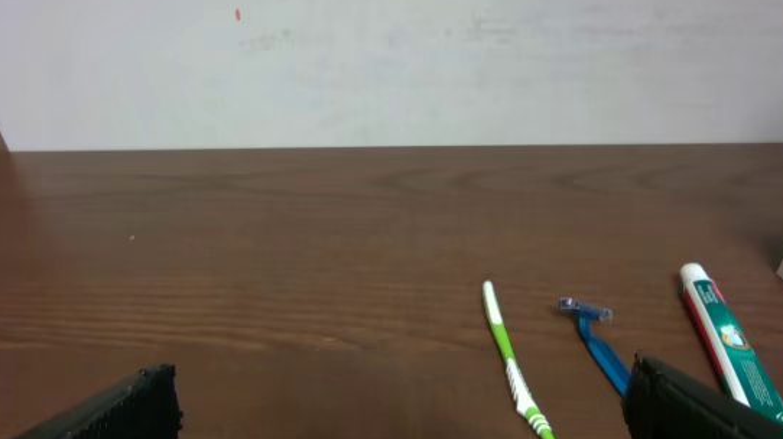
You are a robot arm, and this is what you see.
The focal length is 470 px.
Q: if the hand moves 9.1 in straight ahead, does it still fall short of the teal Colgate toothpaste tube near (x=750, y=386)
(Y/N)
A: N
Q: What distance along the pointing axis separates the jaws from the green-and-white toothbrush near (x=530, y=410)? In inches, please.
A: Still 4.7 in.
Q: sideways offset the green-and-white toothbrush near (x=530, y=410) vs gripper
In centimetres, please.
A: Roughly 8.0 cm right.
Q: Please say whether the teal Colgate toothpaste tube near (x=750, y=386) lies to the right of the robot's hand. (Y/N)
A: Y
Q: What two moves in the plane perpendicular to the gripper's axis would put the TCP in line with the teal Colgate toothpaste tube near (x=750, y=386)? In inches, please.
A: You'd move 8.2 in right and 5.3 in down.
